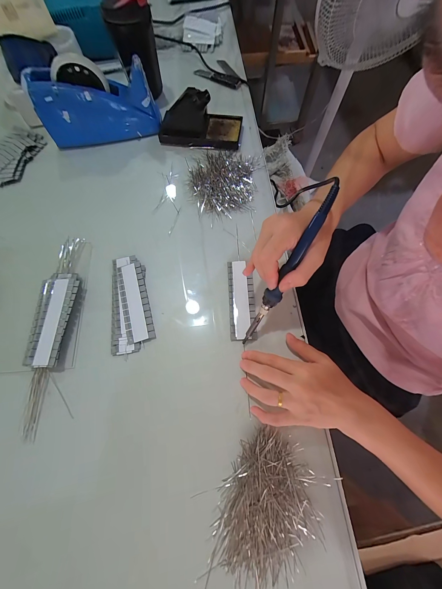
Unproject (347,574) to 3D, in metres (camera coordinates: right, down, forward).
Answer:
(0.135, 0.300, 0.254)

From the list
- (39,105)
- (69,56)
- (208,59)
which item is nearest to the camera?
(69,56)

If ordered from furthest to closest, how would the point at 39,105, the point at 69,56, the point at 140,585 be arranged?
the point at 39,105
the point at 69,56
the point at 140,585

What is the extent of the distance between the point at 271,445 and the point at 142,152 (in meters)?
0.552

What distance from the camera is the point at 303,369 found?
0.294 m

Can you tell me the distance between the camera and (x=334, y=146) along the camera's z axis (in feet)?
5.013

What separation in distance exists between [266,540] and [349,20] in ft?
3.448

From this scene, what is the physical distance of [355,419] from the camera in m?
0.276

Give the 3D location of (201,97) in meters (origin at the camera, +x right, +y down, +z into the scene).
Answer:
(-0.034, -0.355, 0.428)

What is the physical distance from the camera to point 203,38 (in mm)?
597

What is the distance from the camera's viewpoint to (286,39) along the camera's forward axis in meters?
1.297

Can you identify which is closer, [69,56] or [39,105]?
[69,56]

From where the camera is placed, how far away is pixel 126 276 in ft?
1.216

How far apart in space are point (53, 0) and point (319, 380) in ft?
2.670

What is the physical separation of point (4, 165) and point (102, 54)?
13.52 inches

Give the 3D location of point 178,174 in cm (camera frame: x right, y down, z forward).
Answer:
(-8.0, -22.8, 45.1)

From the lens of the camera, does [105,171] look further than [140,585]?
Yes

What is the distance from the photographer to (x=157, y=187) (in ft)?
1.499

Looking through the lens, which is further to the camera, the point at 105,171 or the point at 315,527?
the point at 105,171

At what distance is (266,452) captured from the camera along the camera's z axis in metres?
0.288

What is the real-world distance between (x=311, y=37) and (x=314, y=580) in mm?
1971

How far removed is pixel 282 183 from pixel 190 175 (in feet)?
1.922

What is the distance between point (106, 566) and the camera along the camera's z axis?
0.274 m
